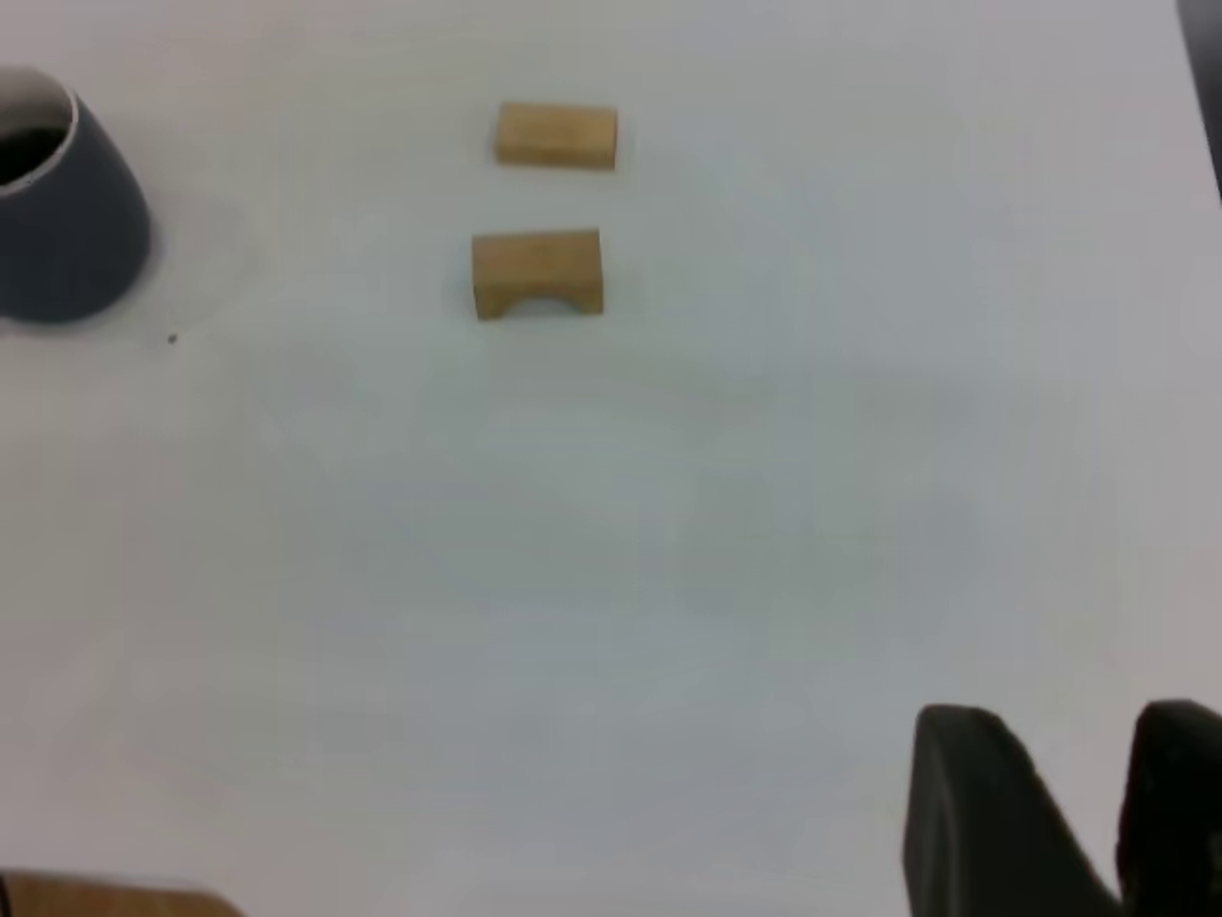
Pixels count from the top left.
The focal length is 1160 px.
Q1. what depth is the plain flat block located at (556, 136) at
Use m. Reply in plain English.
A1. In camera coordinates, the plain flat block located at (556, 136) has a depth of 0.641 metres.

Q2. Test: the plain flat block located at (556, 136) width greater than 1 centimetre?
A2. Yes.

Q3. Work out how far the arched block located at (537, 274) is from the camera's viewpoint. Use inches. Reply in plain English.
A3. The z-distance from the camera to the arched block located at (537, 274) is 22.5 inches.

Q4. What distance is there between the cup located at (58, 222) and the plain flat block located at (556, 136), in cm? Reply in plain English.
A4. A string stretched from the cup located at (58, 222) to the plain flat block located at (556, 136) would measure 25.7 centimetres.

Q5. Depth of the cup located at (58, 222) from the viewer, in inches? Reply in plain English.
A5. The range from the camera to the cup located at (58, 222) is 21.4 inches.

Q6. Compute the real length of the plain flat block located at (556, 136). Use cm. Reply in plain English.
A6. The object referred to as the plain flat block located at (556, 136) is roughly 6.6 centimetres long.

